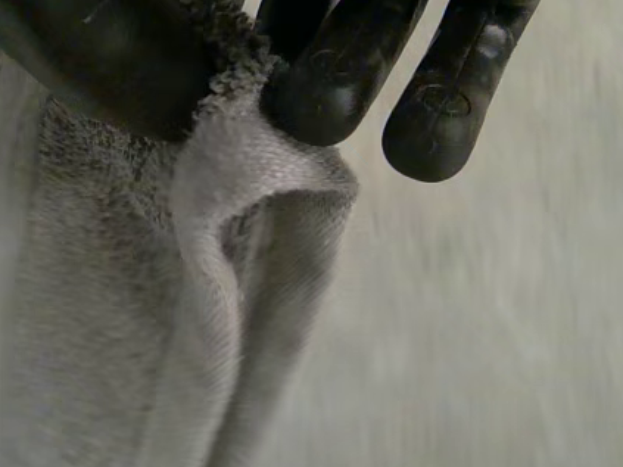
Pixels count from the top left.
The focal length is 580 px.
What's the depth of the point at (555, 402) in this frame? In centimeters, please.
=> 77.2 cm
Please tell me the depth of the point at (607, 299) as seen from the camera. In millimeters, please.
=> 706 mm
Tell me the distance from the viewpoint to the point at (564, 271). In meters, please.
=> 0.694 m
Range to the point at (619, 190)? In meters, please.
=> 0.648 m
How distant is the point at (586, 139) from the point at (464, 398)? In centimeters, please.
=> 35.3 cm
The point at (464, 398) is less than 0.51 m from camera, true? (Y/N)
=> N
